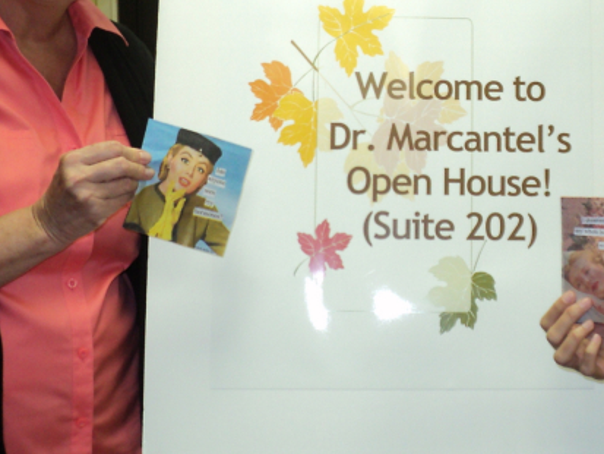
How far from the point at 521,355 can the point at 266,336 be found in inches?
13.3

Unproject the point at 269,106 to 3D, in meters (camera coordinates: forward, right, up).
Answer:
(1.22, -0.04, 0.16)

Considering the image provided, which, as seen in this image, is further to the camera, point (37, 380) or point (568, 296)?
point (37, 380)

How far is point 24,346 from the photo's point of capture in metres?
1.25

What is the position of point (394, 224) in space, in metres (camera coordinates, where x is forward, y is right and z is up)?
(1.21, 0.12, 0.00)

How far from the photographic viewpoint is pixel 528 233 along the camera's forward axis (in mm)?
1186

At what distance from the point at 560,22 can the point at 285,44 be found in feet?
1.21

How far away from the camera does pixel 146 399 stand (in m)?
1.24

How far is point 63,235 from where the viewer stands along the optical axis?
3.70ft

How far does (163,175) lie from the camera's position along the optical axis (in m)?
1.13

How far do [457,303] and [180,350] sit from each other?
0.37m

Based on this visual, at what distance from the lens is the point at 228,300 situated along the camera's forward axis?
124 cm

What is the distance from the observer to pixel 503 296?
119 cm

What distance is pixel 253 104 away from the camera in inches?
48.1

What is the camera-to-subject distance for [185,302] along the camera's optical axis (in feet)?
4.07

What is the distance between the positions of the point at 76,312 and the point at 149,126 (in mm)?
298

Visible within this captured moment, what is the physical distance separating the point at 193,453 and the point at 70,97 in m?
0.52

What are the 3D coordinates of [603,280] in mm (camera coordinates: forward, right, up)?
(1038, 349, -63)

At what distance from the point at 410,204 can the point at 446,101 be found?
14cm

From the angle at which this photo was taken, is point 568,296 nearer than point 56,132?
Yes
